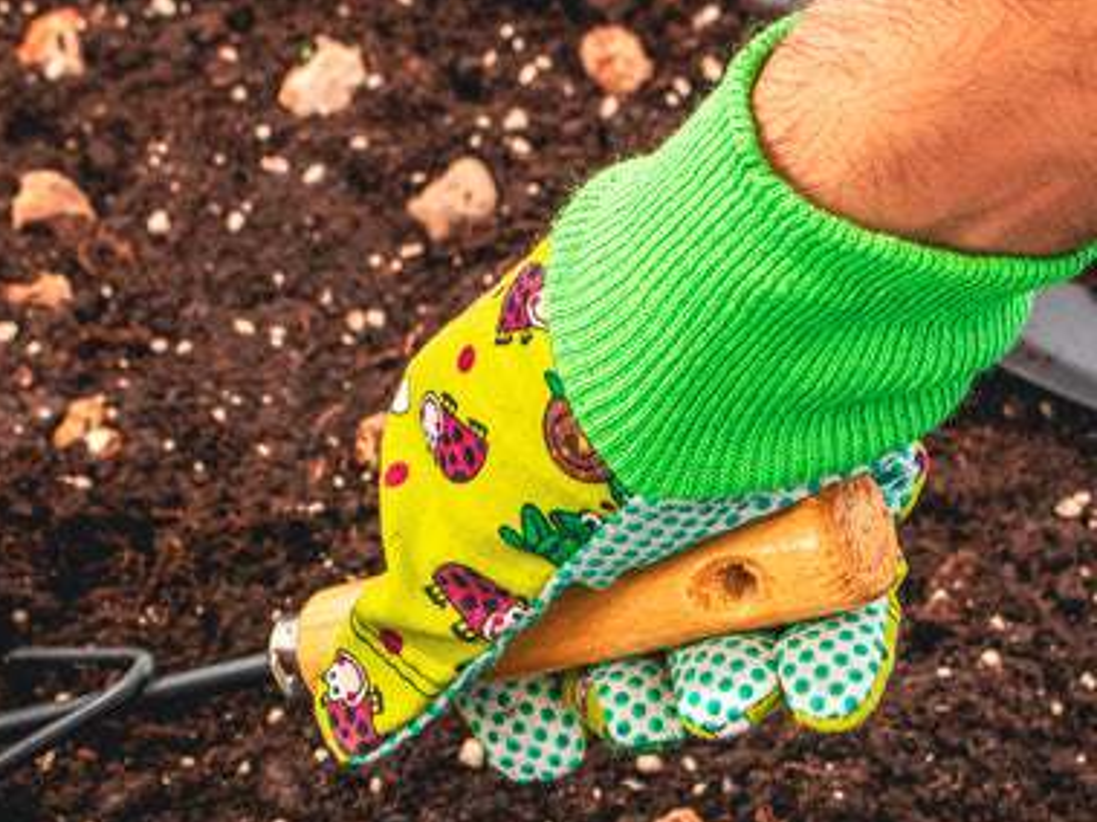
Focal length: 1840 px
Who's farther from the camera here, the black metal shaft of tool at pixel (149, 698) or the wooden tool handle?
1: the black metal shaft of tool 2: the wooden tool handle
1
How long is it, the wooden tool handle?
1: 6.1cm 2: 3.3cm 3: 11.4cm
3
